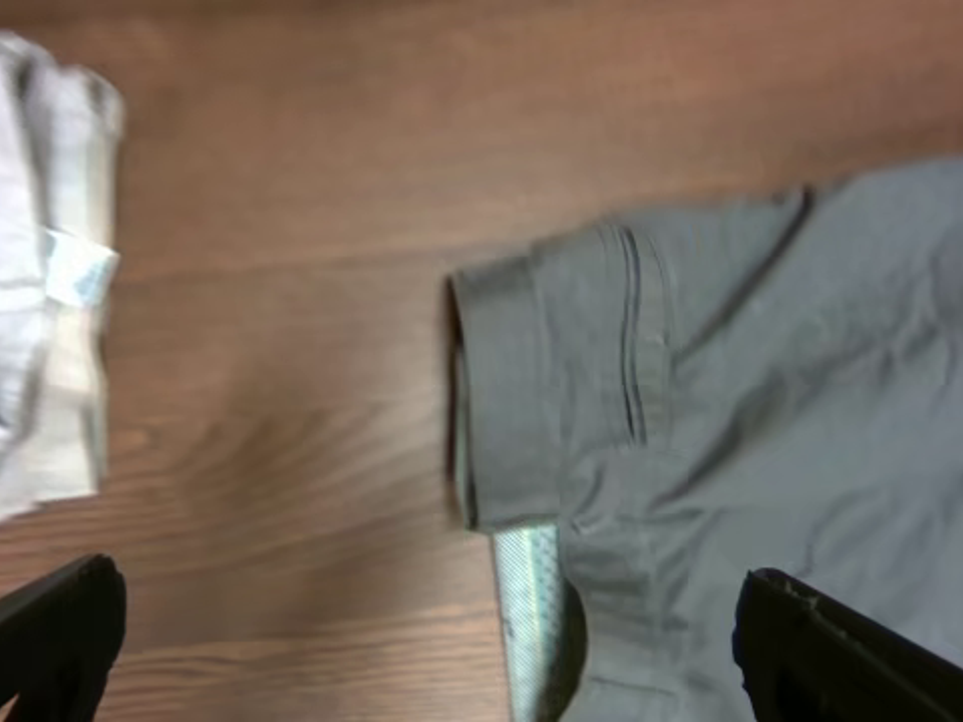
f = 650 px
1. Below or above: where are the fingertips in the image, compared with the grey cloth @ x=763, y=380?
Below
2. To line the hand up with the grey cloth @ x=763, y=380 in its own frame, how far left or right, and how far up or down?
Right 0.202 m; down 0.113 m
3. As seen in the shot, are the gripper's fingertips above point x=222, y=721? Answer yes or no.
Yes
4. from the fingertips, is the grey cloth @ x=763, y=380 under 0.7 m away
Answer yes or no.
Yes
